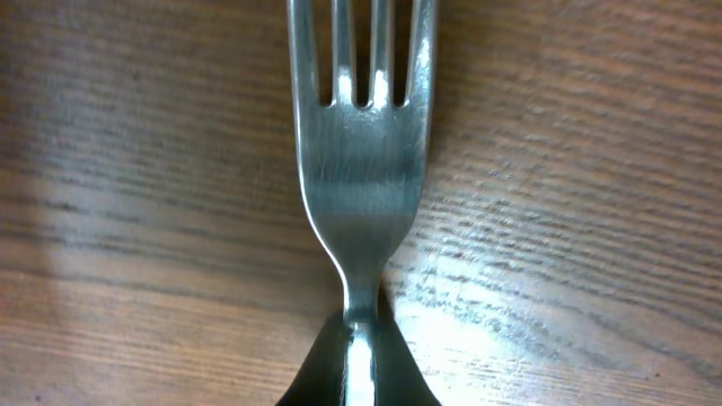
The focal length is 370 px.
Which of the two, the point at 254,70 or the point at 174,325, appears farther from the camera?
the point at 174,325

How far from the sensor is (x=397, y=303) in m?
0.093

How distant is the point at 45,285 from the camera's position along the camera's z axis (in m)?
0.094

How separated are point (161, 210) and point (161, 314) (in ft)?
0.102

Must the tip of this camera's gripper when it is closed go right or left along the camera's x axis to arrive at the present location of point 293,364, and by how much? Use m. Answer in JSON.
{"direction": "left", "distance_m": 0.018}

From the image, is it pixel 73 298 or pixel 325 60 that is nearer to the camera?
pixel 325 60

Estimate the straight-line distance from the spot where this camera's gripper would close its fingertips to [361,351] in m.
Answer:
0.008

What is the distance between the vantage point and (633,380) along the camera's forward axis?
0.334 ft

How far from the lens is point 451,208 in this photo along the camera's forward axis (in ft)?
0.270

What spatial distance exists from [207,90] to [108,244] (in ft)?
0.154

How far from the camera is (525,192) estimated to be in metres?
0.081

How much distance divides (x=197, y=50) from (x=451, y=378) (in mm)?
103

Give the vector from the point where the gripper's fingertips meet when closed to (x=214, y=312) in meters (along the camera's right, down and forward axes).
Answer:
(-0.037, -0.006, 0.001)

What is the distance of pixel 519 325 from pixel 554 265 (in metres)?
0.019

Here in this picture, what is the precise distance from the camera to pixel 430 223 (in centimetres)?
8.4

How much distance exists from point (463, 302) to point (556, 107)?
5.0 cm

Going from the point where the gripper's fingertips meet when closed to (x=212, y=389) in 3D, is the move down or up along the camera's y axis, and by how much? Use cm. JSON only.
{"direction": "down", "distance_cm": 2.1}

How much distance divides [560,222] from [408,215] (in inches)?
1.40

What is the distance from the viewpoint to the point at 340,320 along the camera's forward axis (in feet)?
0.289

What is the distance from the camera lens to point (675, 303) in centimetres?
9.1

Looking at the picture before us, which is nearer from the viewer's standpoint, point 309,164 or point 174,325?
point 309,164

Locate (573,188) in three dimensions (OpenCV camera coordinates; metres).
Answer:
(0.048, -0.003, 0.080)

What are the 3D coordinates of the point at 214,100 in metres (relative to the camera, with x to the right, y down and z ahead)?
(-0.029, -0.021, 0.074)

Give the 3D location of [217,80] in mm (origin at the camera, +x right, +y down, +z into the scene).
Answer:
(-28, -24, 73)

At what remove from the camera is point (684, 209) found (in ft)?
0.267
